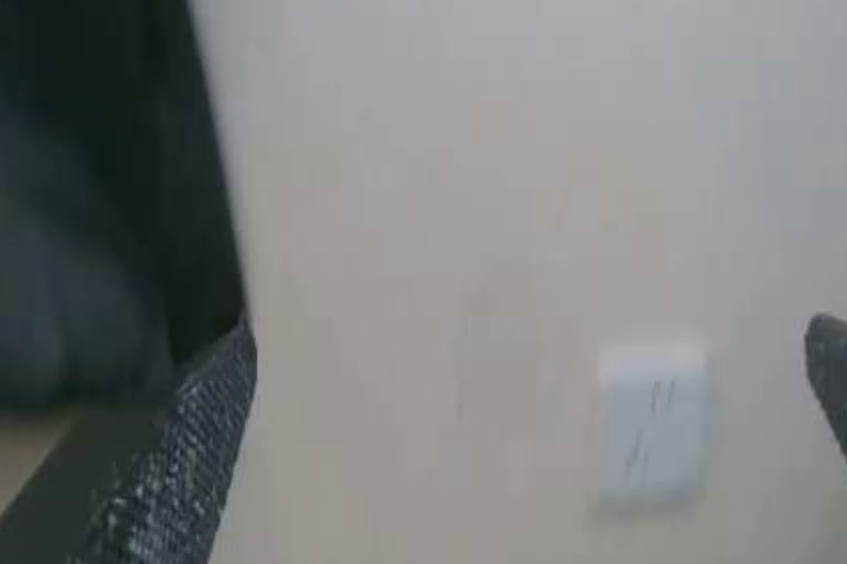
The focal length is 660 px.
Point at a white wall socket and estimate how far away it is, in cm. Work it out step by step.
Position in the image: (652, 424)
Opposite edges: (598, 424), (707, 424)
Size in the image = 707 - 598 = 109 px
True size ≈ 8.9 cm
Depth = focal length × true size / size in the image = 660 × 8.9 / 109 = 53.9 cm
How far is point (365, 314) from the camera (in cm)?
45.2
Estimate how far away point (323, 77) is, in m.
0.406
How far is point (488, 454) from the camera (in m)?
0.494
